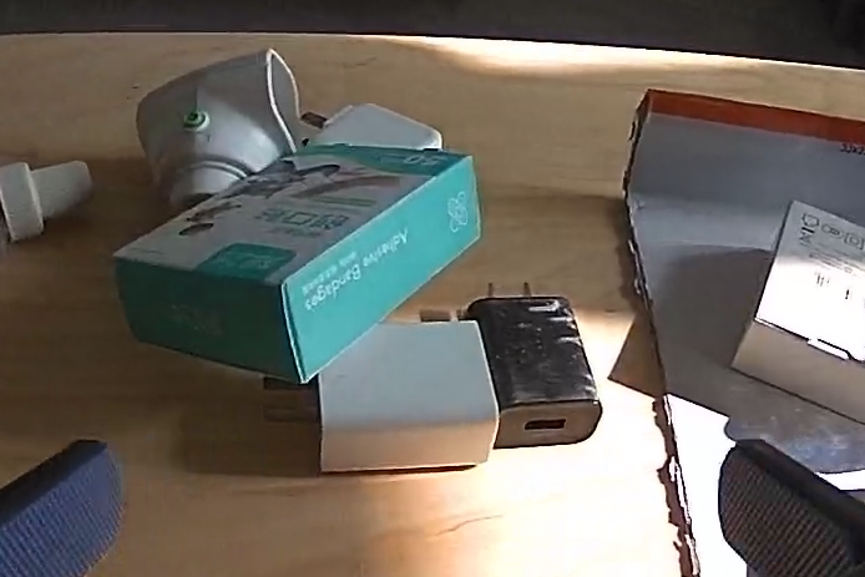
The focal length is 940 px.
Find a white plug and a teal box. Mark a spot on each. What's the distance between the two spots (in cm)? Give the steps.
White plug: pixel (409, 415), depth ≈ 22.4 cm
Teal box: pixel (303, 266), depth ≈ 21.1 cm
Difference in the image plane ≈ 4.3 cm
Depth difference = 22.4 - 21.1 = 1.3 cm
Total distance = √(difference in the image plane² + depth difference²) = √(4.3² + 1.3²) = 4.5 cm
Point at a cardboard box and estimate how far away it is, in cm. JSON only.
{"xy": [752, 160], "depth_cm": 31.1}
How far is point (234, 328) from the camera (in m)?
0.216
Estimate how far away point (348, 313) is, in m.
0.225
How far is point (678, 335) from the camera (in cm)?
27.7
